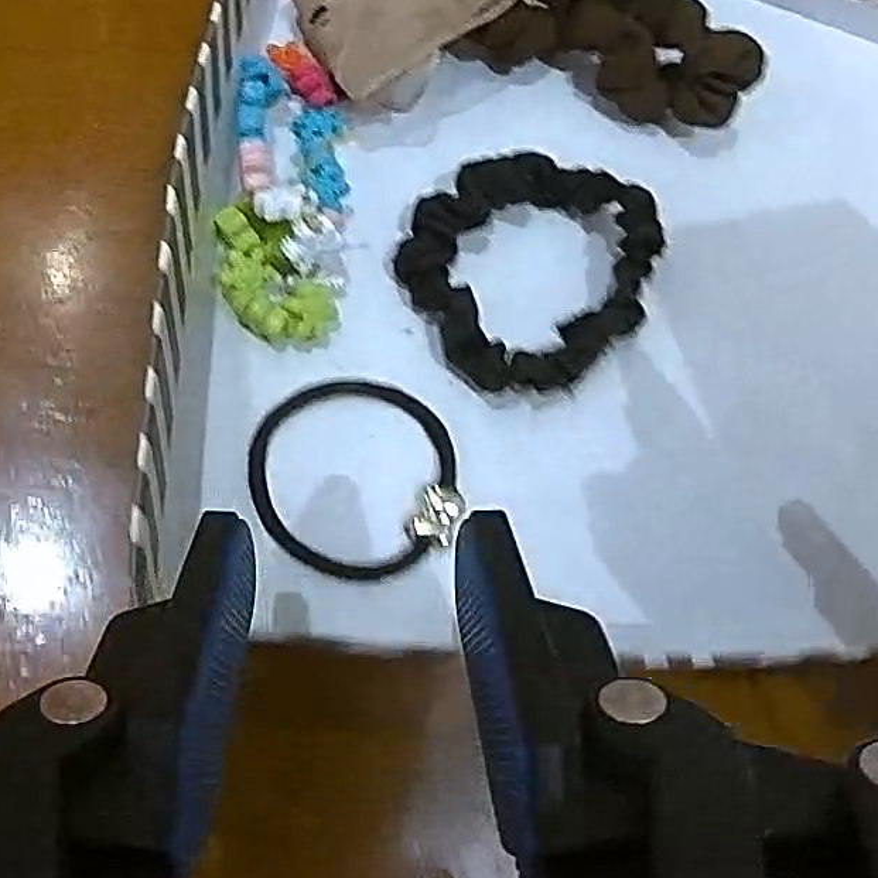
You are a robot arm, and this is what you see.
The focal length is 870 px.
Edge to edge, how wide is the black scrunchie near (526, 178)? 6.1 centimeters
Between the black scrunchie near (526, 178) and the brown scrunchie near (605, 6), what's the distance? 5.5 centimeters
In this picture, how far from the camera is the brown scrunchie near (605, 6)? 21.8 centimeters
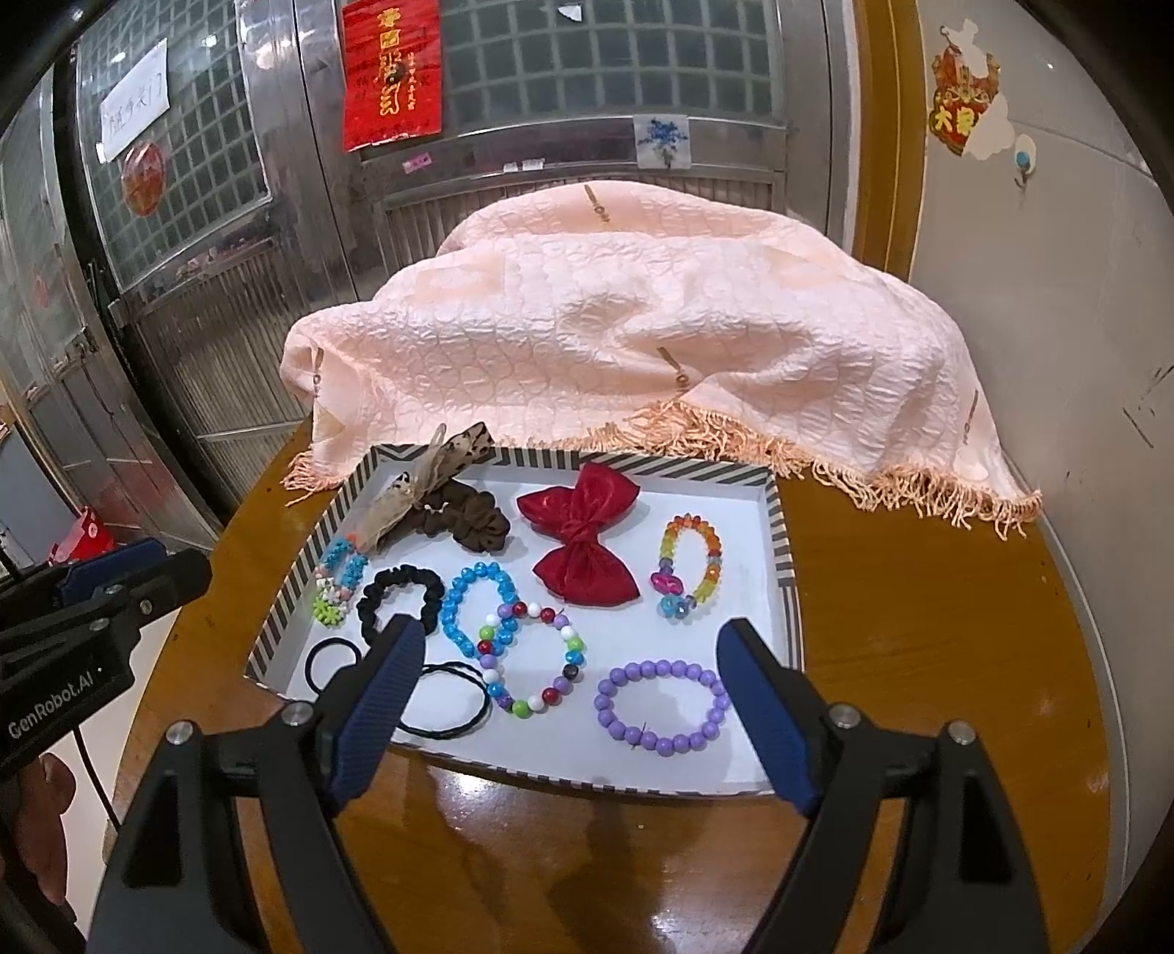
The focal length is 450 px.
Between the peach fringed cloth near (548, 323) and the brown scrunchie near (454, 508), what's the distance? 18.2 centimeters
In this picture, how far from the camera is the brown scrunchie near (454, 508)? 31.2 centimeters
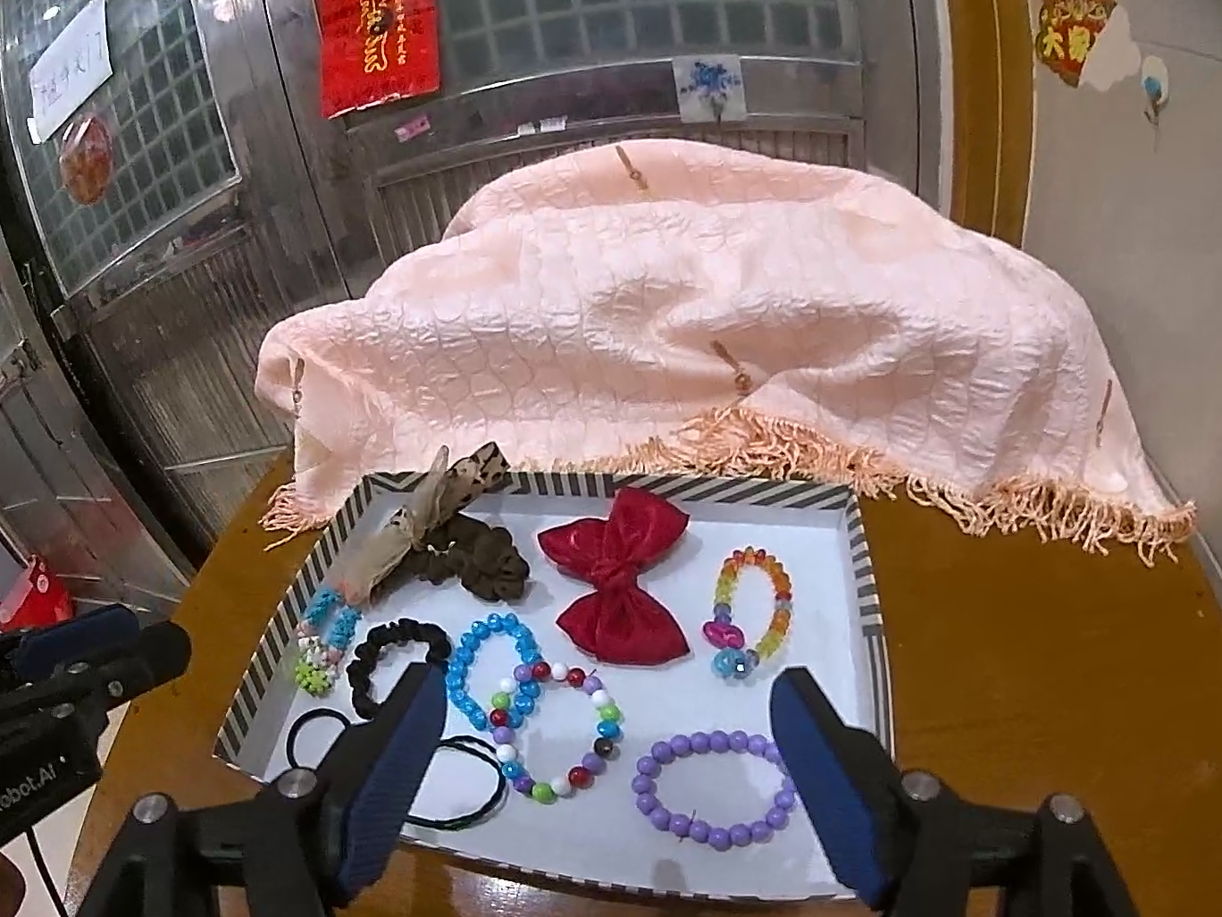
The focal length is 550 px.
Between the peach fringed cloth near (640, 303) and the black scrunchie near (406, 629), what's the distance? 28.4 centimeters
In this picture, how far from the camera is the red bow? 27.8 centimeters
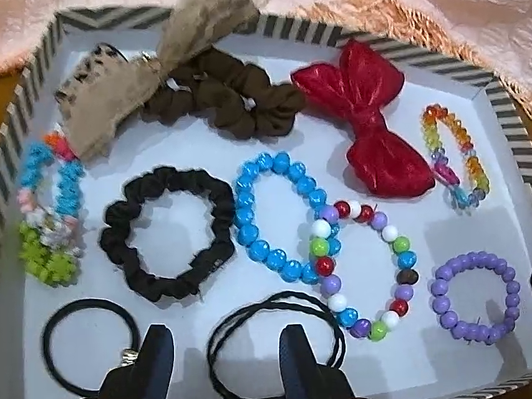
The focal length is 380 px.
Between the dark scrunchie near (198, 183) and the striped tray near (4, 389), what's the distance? 13.0 centimeters
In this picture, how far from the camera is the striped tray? 13.1 centimeters
